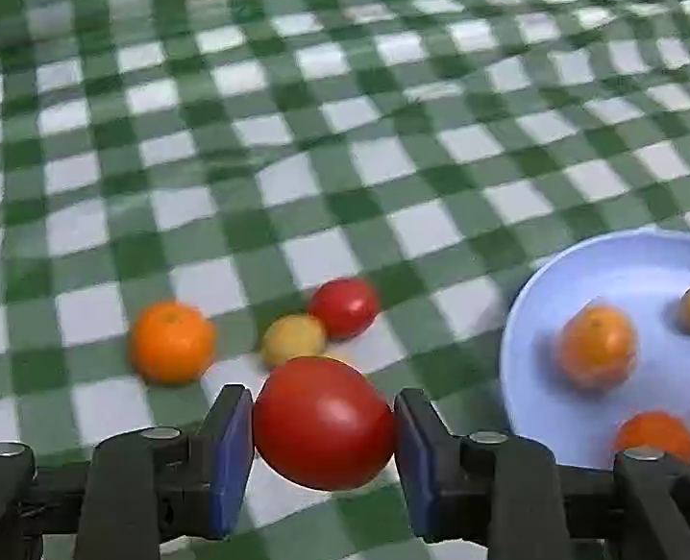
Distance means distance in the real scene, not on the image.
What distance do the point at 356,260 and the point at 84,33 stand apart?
0.29m

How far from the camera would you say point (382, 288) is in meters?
0.37

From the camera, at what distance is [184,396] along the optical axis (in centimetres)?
32.3

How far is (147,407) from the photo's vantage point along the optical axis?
12.41 inches

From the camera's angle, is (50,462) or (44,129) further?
(44,129)

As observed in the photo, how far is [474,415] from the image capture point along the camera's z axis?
32.2 centimetres

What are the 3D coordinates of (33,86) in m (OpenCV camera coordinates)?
(-0.228, -0.139, 0.474)

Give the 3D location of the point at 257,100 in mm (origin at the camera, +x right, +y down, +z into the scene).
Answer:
(-60, -122, 473)

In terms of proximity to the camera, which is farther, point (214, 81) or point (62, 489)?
point (214, 81)

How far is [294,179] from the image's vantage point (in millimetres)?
418

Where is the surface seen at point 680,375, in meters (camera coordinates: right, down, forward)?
(0.170, 0.050, 0.333)

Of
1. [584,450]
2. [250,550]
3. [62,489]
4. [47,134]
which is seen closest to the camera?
[62,489]

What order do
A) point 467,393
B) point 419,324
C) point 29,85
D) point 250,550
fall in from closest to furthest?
point 250,550 < point 467,393 < point 419,324 < point 29,85

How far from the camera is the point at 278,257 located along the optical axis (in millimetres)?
382

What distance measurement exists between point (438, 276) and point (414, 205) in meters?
0.05

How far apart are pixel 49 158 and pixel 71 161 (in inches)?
0.63

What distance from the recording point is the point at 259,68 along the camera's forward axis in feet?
1.61

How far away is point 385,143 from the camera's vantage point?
0.44 meters

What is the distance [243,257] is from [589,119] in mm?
266

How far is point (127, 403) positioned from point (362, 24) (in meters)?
0.36

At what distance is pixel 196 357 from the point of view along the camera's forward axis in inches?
12.49

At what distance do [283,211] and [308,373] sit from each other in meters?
0.26
